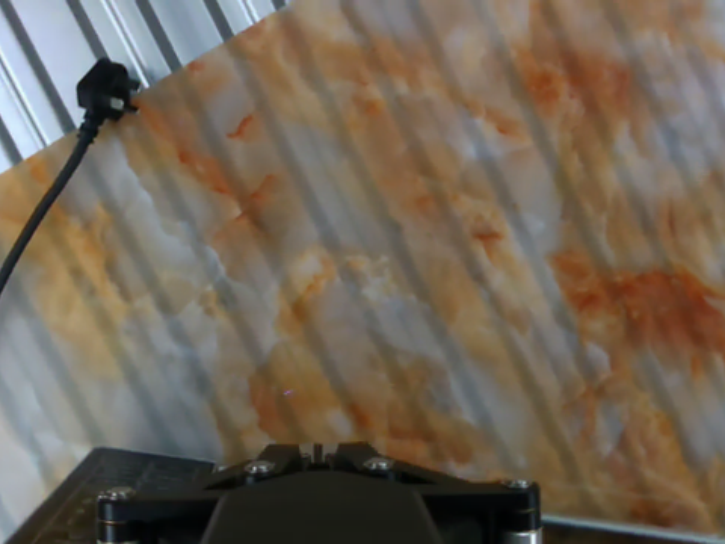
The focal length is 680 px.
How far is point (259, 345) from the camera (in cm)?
46.6
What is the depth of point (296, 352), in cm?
46.8
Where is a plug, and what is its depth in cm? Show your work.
Location: (107, 88)
Edges: (95, 65), (119, 117)
Apparent span = √((119 - 95)² + (117 - 65)²) = 57 px
True span ≈ 3.4 cm
Distance from the camera = focal length × true span / apparent span = 680 × 3.4 / 57 = 40.6 cm
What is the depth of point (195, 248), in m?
0.460
